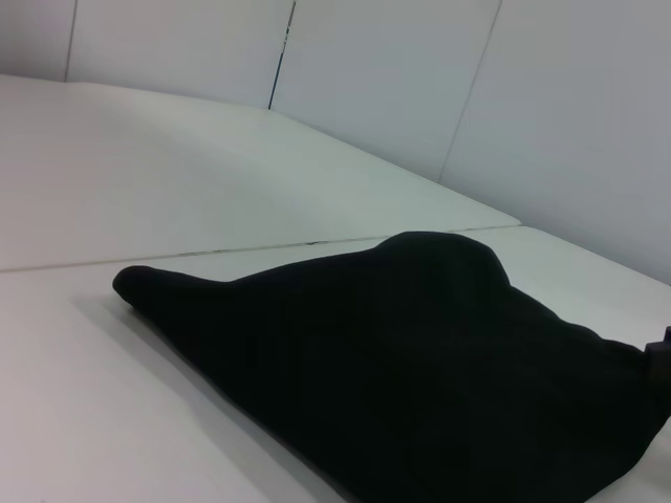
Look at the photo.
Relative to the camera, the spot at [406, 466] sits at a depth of 31 cm.
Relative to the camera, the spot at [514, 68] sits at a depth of 94 cm.
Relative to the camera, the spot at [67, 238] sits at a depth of 44 cm.
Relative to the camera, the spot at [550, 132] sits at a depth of 92 cm.
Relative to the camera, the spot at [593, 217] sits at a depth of 89 cm.
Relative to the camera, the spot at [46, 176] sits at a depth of 54 cm.
